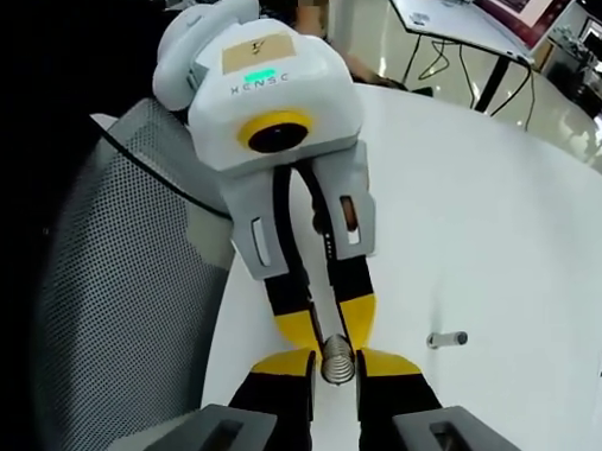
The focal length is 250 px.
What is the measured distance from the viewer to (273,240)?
136 mm

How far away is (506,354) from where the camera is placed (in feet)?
0.585

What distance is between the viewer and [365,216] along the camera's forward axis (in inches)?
5.28

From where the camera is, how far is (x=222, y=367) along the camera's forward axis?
0.209 metres

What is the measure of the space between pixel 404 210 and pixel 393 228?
29 mm

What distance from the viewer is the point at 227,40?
0.074 meters

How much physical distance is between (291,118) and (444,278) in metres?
0.236

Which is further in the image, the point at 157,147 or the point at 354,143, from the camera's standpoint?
the point at 157,147

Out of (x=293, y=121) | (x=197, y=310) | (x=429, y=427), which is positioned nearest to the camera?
(x=429, y=427)

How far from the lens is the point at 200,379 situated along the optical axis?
0.249m

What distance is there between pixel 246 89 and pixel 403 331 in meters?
0.231

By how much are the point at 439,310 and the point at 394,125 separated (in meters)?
0.274

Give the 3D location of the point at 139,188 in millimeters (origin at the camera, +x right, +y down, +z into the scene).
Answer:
(-143, -35, 188)

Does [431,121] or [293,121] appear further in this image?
[431,121]

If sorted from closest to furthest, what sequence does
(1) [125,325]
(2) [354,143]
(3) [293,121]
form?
(3) [293,121] < (2) [354,143] < (1) [125,325]

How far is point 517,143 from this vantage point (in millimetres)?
326

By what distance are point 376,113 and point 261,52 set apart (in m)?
0.343

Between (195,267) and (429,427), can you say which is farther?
(195,267)

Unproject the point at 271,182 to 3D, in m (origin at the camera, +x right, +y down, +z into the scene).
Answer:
(-0.016, -0.023, 0.132)

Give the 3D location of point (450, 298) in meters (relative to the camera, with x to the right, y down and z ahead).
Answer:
(0.154, 0.074, 0.220)

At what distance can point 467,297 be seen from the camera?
218 mm

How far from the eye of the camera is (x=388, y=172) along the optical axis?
30.2cm

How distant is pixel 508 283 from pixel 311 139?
284mm
